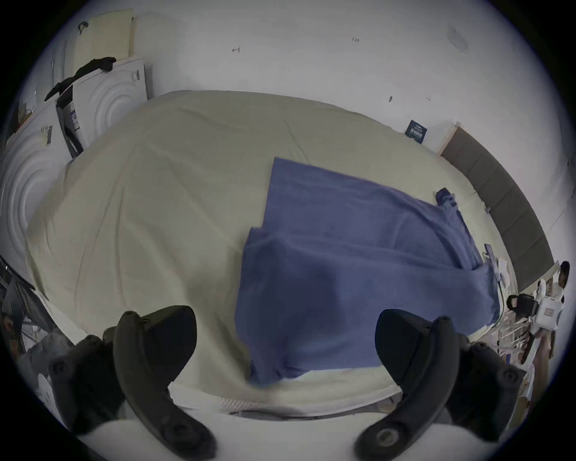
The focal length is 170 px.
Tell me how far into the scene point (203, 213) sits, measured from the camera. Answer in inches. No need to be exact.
9 in
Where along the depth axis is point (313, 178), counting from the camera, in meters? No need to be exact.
0.29 m
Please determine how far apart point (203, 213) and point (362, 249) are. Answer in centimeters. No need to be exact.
23 cm
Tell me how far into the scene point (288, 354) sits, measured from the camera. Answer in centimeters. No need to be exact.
14 cm
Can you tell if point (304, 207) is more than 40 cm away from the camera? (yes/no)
No
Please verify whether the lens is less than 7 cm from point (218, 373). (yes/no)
No
